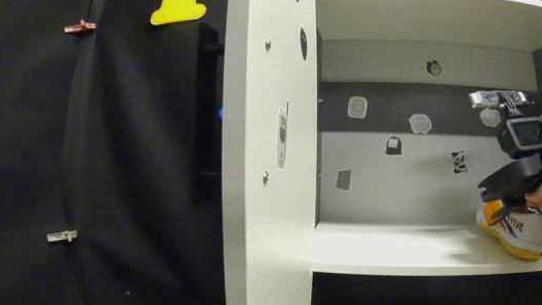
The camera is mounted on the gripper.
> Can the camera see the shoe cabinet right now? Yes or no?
Yes.
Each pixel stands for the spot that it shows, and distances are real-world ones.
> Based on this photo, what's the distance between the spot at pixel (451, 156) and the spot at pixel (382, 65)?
~26.1 centimetres.
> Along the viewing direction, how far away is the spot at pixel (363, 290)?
~63.4 centimetres.
